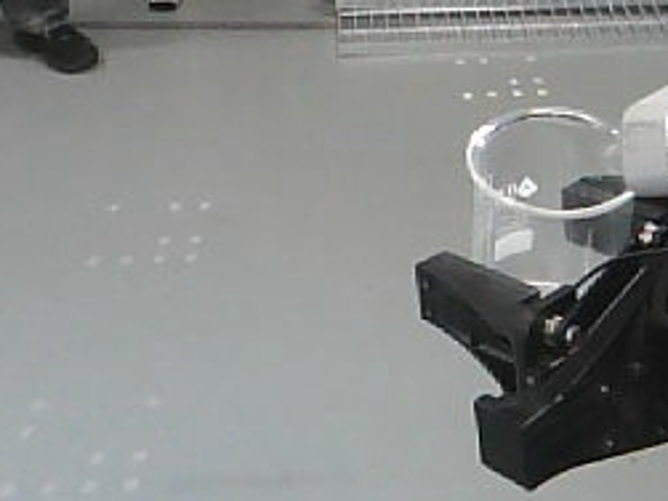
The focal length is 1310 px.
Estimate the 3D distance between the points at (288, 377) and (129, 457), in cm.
26.6
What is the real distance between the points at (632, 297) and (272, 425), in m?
1.650
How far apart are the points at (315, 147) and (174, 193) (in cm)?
27.6
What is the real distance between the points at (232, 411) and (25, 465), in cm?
29.3
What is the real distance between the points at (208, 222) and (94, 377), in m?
0.412
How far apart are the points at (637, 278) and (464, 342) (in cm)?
6.8
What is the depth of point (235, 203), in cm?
243.9
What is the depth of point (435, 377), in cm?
197.0
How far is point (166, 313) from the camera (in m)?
2.140
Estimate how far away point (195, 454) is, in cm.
185.3
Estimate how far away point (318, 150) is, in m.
2.508
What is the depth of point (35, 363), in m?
2.050
